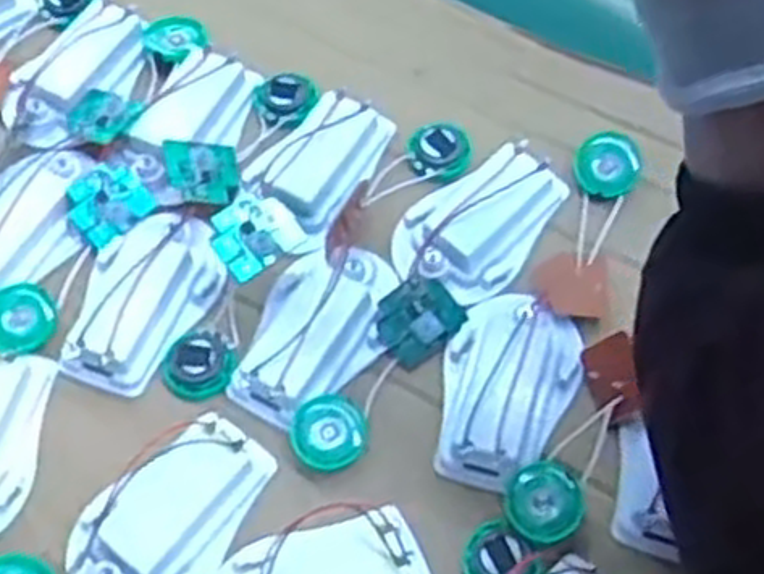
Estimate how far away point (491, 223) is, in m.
0.478
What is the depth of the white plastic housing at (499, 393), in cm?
44.7
